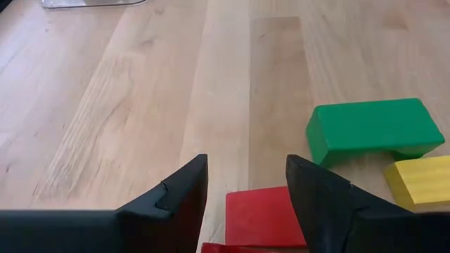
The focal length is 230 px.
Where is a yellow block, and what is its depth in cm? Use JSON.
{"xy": [418, 178], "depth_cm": 12.2}
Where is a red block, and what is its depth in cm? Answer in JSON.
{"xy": [264, 218], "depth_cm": 12.1}
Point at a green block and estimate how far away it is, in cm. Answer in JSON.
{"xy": [369, 130], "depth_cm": 12.3}
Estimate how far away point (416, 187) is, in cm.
12.0
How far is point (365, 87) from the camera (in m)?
0.173
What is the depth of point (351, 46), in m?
0.196
